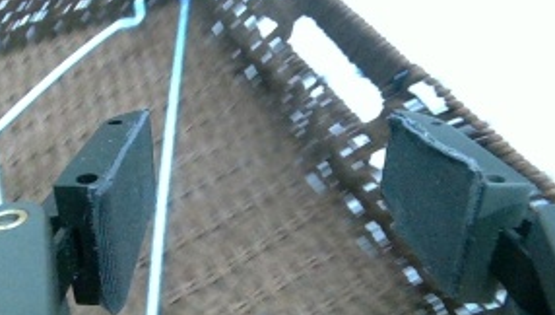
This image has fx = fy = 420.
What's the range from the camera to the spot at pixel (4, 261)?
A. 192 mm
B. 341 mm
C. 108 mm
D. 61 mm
D.
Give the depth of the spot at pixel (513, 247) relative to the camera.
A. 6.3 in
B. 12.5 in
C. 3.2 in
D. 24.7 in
C.
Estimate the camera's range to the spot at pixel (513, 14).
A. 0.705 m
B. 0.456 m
B.
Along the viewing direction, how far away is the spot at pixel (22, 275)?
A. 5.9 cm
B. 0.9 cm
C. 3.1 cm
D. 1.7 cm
A.
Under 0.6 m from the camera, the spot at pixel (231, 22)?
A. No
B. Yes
B.
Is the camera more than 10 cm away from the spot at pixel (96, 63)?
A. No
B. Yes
B.
